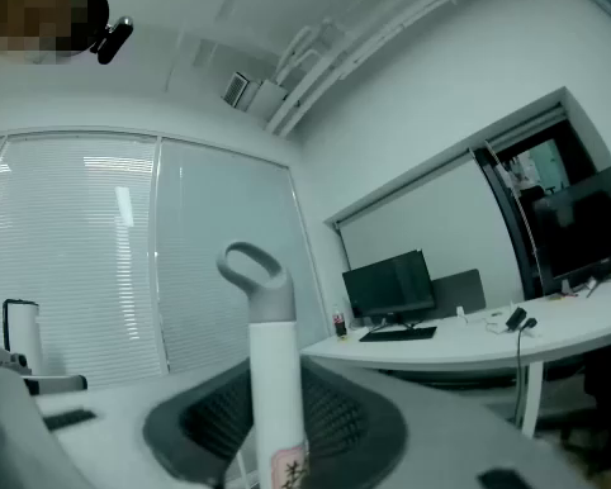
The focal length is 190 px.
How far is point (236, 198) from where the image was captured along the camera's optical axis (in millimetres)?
1316

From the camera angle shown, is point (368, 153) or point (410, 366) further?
point (368, 153)

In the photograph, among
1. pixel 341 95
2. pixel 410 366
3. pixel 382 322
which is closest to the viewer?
pixel 410 366

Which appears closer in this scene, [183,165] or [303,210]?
[183,165]

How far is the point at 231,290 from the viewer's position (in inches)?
41.30

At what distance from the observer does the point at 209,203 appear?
1.16 m

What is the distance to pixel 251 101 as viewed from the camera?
166.7cm

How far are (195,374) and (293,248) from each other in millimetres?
1077

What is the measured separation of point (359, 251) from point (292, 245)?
2.070ft

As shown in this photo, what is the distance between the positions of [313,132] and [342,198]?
2.891 feet

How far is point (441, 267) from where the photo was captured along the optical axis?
1.21 m

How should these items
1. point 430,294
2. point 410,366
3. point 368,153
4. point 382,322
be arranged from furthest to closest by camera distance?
point 368,153 → point 382,322 → point 430,294 → point 410,366

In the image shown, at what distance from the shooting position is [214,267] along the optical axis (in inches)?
40.58

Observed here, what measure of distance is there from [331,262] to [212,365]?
1.23m

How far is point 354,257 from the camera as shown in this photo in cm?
175.1

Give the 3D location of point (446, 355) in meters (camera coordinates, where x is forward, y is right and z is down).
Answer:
(0.568, 0.543, 0.396)

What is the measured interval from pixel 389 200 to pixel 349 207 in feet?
1.12

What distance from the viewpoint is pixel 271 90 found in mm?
1594

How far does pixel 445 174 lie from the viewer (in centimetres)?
120.3

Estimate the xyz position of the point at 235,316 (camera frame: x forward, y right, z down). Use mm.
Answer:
(1003, -403, 410)

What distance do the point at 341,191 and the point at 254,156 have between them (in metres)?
0.82

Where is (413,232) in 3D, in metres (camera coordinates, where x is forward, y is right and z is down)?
(1.373, 0.818, -0.103)

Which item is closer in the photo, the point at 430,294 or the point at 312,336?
the point at 430,294
